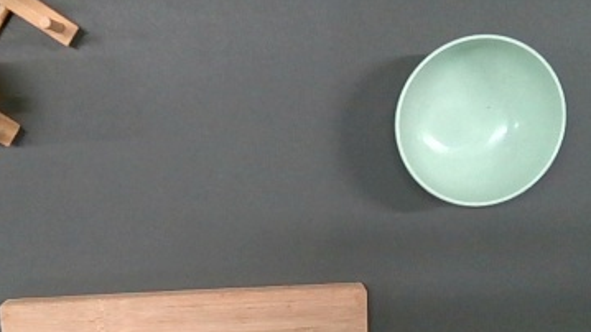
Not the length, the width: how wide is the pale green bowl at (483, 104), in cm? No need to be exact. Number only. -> 13
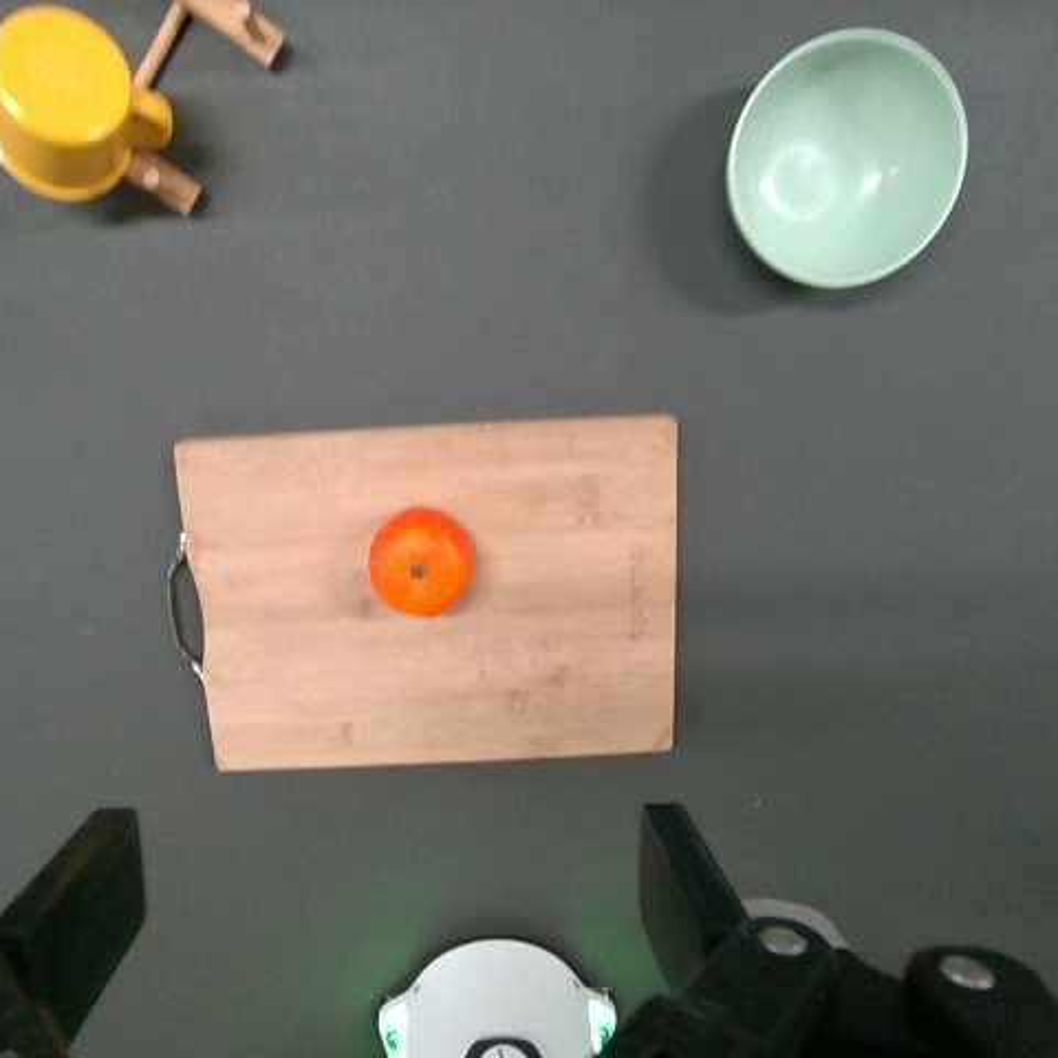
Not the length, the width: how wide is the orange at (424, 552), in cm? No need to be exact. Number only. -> 7
